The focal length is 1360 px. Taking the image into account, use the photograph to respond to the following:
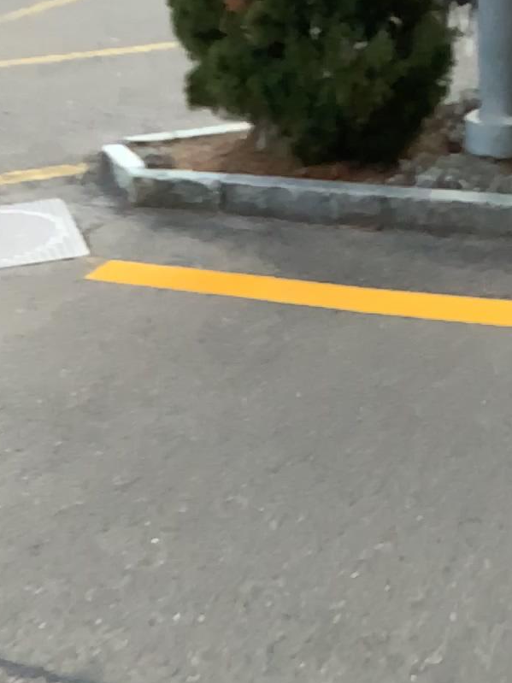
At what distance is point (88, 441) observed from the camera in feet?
9.98

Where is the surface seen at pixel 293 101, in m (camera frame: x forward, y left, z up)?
(4.36, -0.12, 0.77)

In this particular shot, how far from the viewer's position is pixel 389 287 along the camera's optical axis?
370cm

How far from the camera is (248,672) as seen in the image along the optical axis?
2.26m

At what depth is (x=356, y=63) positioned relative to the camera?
4316 mm

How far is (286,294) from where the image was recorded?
12.2ft

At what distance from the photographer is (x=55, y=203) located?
4639 millimetres

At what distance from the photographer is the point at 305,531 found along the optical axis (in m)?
2.65

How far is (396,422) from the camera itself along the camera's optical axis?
119 inches

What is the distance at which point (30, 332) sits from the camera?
3619 mm

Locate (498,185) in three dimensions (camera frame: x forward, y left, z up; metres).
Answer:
(4.27, -0.75, 0.49)
